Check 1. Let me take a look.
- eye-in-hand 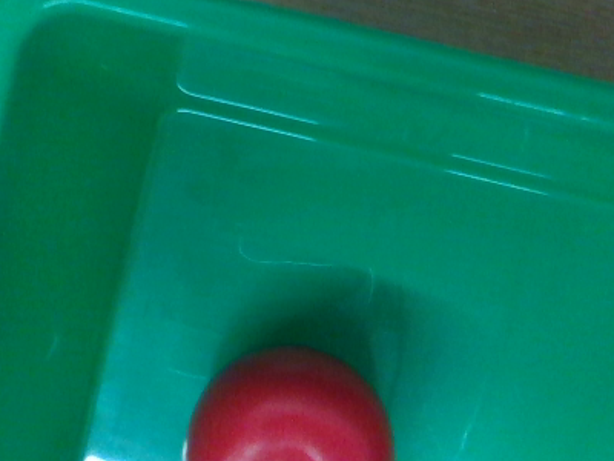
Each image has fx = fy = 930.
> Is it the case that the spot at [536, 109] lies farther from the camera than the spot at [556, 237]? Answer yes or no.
no
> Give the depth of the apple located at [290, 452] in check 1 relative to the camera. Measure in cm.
31.2 cm
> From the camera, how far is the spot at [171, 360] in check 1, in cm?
37.9 cm
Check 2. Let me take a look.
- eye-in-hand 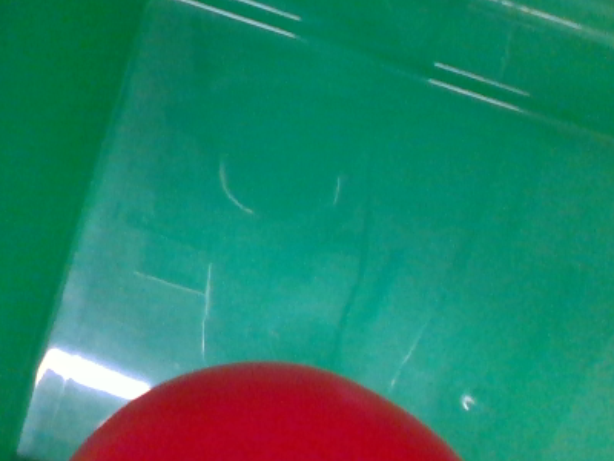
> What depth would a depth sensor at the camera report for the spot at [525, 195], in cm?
36.7 cm
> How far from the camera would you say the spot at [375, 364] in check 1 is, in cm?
37.9 cm
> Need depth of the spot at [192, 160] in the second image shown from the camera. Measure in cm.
36.1 cm
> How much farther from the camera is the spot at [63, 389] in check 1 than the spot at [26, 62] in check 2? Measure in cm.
8.5 cm
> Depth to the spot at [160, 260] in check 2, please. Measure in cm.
37.0 cm
